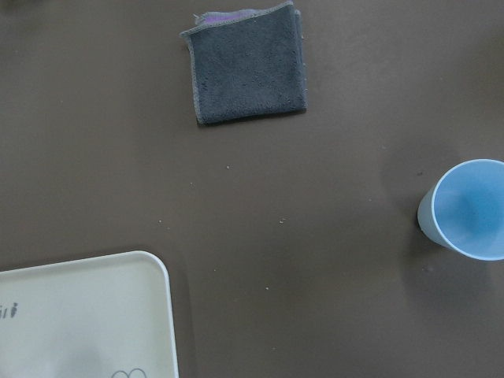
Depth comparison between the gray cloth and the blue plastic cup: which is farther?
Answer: the gray cloth
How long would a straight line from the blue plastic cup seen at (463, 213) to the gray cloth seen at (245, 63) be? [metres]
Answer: about 0.272 m
